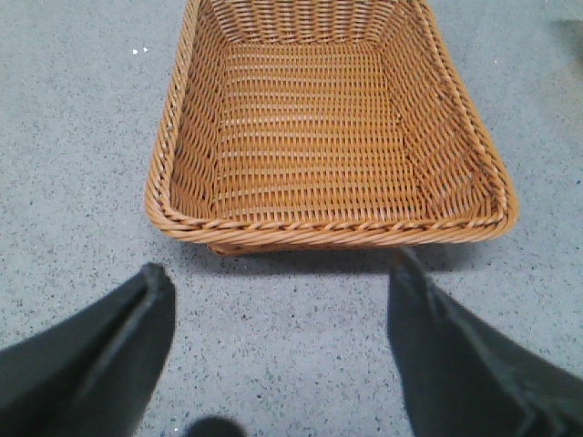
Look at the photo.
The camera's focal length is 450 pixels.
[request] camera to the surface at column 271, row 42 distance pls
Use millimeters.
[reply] About 509 millimeters
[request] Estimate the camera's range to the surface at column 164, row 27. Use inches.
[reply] About 21.5 inches
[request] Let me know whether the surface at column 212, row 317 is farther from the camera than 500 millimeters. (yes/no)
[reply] No
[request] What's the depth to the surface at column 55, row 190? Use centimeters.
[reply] About 37.0 centimeters
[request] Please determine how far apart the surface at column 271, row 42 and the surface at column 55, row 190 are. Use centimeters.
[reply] About 27.9 centimeters
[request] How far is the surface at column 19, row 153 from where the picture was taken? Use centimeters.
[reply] About 39.6 centimeters
